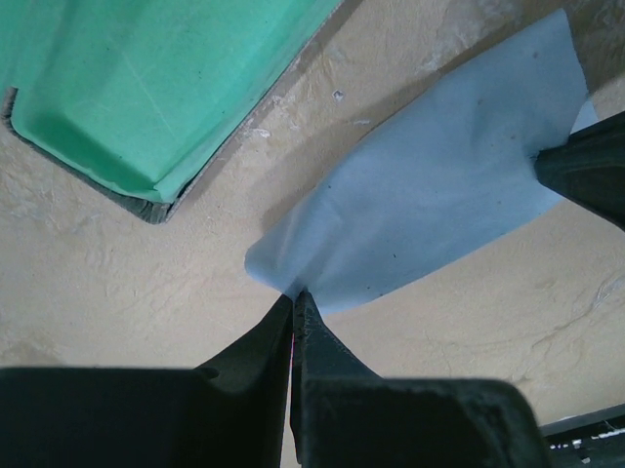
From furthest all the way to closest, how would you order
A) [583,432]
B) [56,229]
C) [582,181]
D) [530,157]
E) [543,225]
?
[583,432]
[56,229]
[543,225]
[530,157]
[582,181]

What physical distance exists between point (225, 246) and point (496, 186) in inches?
4.83

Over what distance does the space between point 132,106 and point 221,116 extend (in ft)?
0.112

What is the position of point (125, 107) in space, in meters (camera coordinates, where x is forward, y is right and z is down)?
(0.141, -0.072, -0.049)

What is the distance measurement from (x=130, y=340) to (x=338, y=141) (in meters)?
0.193

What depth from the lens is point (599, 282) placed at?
18.4 cm

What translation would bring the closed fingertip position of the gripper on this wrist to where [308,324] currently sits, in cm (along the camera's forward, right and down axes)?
(-4.1, 0.6, 0.0)

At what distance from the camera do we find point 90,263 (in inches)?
7.94

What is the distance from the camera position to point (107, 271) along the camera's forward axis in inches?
8.06

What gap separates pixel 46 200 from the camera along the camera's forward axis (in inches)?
6.93

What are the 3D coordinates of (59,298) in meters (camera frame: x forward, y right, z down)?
(0.223, -0.153, 0.036)

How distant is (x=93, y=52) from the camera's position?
0.130m

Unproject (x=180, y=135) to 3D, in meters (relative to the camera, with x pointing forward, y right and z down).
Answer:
(0.146, -0.053, -0.040)

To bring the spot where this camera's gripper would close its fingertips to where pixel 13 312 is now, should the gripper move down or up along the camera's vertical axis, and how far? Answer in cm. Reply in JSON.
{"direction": "down", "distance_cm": 2.2}

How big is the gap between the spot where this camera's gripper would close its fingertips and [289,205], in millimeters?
44

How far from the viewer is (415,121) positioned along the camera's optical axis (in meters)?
0.129

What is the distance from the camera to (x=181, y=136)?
14.7cm

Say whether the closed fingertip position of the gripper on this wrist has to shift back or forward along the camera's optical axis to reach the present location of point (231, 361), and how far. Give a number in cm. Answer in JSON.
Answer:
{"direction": "back", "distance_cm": 6.7}

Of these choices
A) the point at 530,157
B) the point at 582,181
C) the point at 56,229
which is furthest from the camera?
the point at 56,229

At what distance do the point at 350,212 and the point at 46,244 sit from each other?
6.38 inches

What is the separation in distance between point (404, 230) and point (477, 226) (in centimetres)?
2.8

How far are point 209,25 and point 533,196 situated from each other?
12.5 cm

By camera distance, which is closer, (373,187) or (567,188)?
(567,188)

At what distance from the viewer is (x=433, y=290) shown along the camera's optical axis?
196 mm

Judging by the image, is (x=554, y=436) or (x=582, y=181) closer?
(x=582, y=181)

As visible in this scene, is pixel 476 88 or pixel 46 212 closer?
pixel 476 88

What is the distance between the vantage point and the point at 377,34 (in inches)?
4.81
